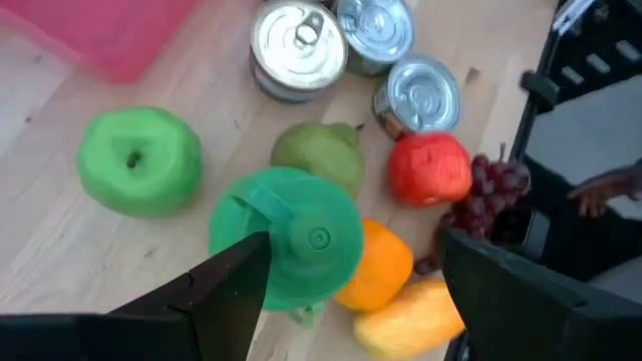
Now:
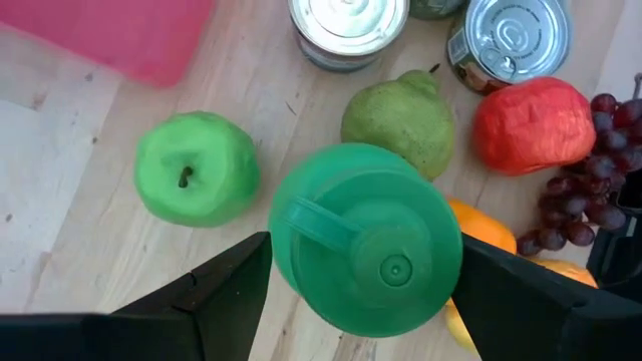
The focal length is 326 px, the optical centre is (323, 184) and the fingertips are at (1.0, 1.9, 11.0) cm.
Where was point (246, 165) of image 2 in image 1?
[193, 163]
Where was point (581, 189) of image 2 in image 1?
[464, 224]
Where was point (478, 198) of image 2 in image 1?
[389, 224]
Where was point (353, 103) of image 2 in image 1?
[286, 134]
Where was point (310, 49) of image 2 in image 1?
[261, 76]
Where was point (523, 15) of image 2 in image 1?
[429, 85]
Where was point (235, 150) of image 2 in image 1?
[185, 146]
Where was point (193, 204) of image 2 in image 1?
[136, 186]
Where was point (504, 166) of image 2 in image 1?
[408, 196]
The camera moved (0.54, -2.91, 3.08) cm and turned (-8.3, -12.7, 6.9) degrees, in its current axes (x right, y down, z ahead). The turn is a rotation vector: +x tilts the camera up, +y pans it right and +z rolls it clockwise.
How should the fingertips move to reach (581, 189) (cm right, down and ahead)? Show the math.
In image 1: (464, 224)
Lens distortion: small
Without the rotation = (464, 224) rotated by (8.3, 12.7, -6.9) degrees = (561, 154)
Shift in y = 154 - 189 = -35 px
Pixels from centre = 154 - 184 = -30 px
Depth = (focal length * move down - pixels from centre * move ahead) / shift = (326 * (-2.91) - (-30) * 3.08) / (-35) = (-948.66 - (-92.4)) / (-35) = -856.26 / (-35) = 24.5 cm
Right of the camera ≈ 19.6 cm
Down from the camera ≈ 0.3 cm
From the fingertips = (right, down, depth) - fingertips = (19.6, 0.3, 24.5) - (1.0, 1.9, 11.0) = (18.6, -1.6, 13.5) cm
Would the fingertips close on that exact spot? no
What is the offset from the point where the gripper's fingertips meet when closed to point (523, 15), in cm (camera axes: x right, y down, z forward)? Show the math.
In image 1: (429, 85)
Lens distortion: small, but the shift is too small to rely on once the turn is undone
Estimated depth ≈ 24.0 cm
Right of the camera ≈ 14.9 cm
Down from the camera ≈ -12.6 cm
From the fingertips = (right, down, depth) - fingertips = (14.9, -12.6, 24.0) - (1.0, 1.9, 11.0) = (13.9, -14.5, 13.0) cm
Would the fingertips close on that exact spot? no
